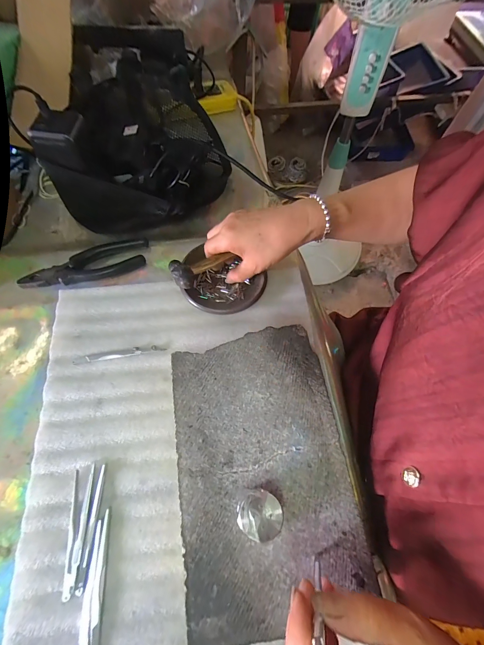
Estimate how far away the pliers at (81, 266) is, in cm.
38.3
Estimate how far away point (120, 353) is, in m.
0.341
